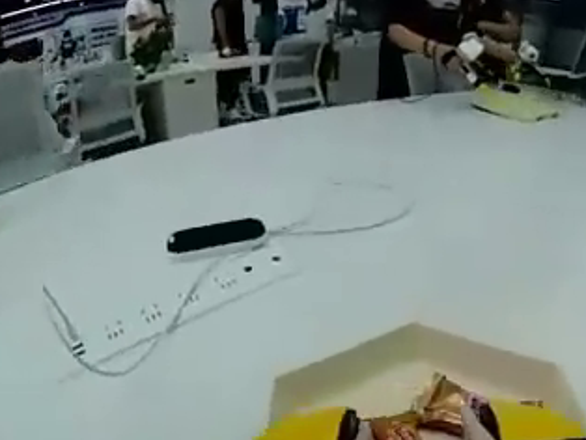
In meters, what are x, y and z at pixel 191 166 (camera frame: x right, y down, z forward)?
(-0.191, -0.095, 0.710)

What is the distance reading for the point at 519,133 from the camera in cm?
86.9

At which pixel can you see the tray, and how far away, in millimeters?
(344, 383), 253 millimeters

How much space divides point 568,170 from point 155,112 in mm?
2522

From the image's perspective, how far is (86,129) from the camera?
2.347 metres

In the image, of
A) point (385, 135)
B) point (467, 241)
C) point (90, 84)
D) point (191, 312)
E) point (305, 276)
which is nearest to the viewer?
point (191, 312)

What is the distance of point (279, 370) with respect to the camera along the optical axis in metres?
0.287

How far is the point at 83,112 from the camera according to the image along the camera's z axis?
2327mm

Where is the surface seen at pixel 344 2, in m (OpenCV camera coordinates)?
(0.491, -2.761, 4.486)

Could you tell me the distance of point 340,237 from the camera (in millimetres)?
458

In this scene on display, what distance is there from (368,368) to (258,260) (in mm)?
196

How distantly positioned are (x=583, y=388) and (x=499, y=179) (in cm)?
44.8

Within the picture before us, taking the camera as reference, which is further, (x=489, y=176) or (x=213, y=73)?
(x=213, y=73)

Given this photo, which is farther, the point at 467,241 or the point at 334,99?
the point at 334,99

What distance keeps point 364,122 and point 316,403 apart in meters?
0.814

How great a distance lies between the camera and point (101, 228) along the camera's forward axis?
51.5cm

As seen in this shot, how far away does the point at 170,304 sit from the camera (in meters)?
0.366

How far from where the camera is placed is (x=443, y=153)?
717 millimetres
